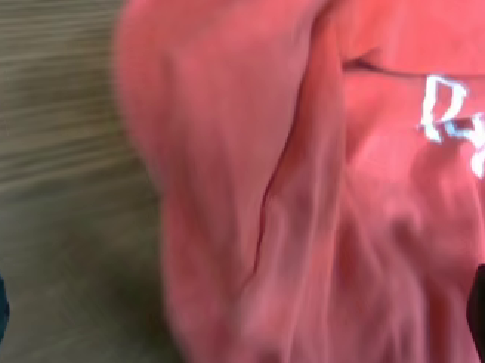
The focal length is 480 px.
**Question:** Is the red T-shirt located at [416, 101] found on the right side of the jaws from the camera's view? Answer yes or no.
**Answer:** yes

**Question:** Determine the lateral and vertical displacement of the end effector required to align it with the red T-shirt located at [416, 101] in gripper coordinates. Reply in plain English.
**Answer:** To line the gripper up with the red T-shirt located at [416, 101] in its own frame, it should move 83 mm to the right and 20 mm down.

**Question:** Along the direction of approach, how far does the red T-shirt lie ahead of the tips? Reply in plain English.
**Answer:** The along-axis distance from the fingertips to the red T-shirt works out to 138 mm.

